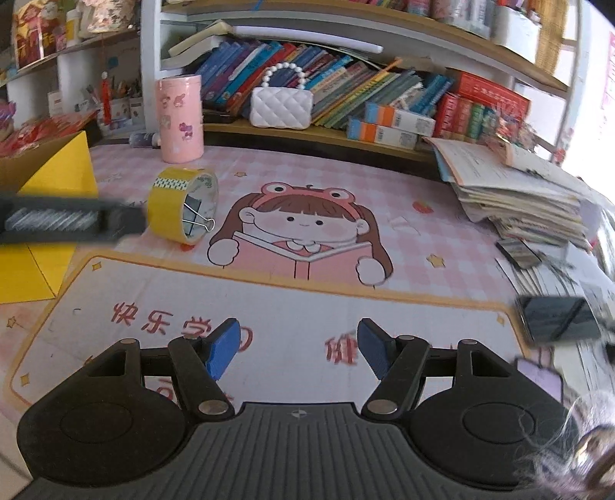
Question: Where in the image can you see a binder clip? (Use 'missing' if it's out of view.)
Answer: column 198, row 219

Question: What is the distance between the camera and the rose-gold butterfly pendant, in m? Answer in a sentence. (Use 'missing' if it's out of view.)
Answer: missing

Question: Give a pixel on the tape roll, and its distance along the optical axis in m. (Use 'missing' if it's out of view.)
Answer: column 181, row 204, 0.257 m

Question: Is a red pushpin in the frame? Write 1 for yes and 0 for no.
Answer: 0

